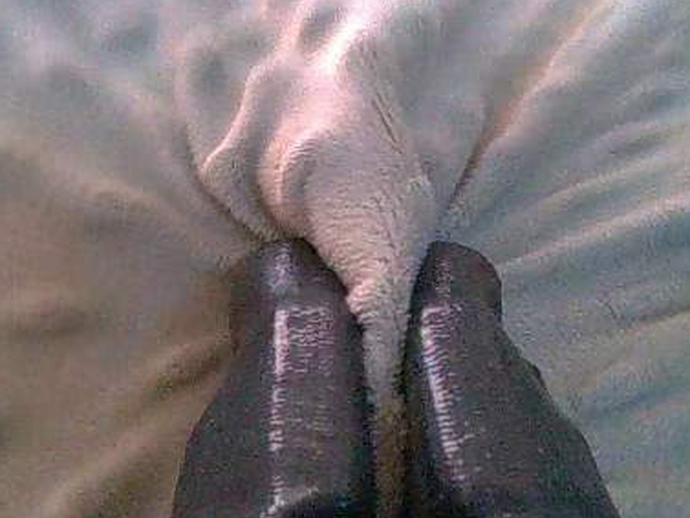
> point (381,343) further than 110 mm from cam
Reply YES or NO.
NO
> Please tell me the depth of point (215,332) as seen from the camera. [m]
Around 0.091 m
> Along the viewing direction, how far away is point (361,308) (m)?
Around 0.078 m
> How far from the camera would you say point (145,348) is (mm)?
Around 89 mm
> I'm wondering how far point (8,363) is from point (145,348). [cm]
Around 1.6 cm
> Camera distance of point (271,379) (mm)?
Around 68 mm
